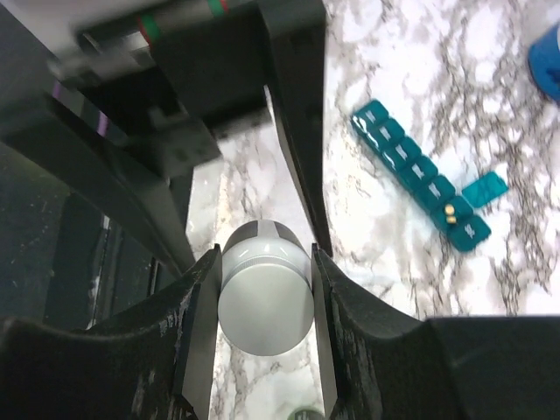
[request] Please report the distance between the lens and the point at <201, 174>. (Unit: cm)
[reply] The point at <201, 174> is at a depth of 42.7 centimetres.
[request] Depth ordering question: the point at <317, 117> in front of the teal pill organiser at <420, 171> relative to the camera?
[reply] yes
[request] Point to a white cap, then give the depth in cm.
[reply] <265, 293>, 13.5 centimetres
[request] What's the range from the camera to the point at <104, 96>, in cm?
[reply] Along the camera's viewing axis, the point at <104, 96> is 14.2 centimetres out.
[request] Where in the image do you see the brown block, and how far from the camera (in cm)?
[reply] No brown block in view, so I can't say.
